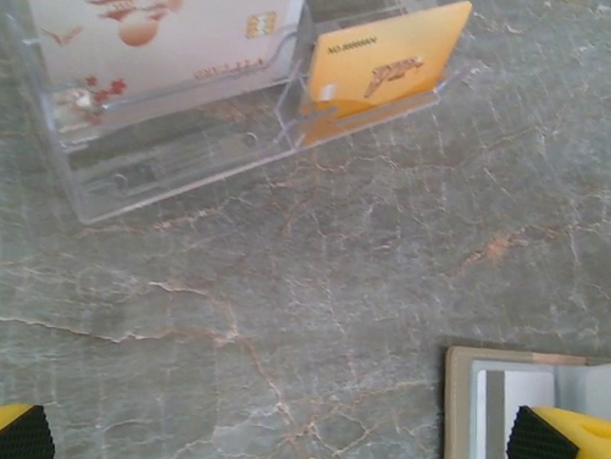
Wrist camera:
How much farther into the scene does the spot at (573, 358) lie than the spot at (245, 150)? -> 6.1 centimeters
Which is nearest the camera out of the spot at (33, 357) and the spot at (506, 224)? -> The spot at (33, 357)
Is the spot at (378, 419) nearer the camera than the spot at (112, 49), or is it the reverse? -> The spot at (112, 49)
What's the as-the-crow-flies distance from the spot at (378, 419) to the spot at (112, 49)? -> 18.6 centimeters
is the spot at (6, 283) closer than 22 centimeters to the camera -> Yes
Determine the distance from the spot at (33, 357) to the spot at (573, 358). -> 27.7 centimeters
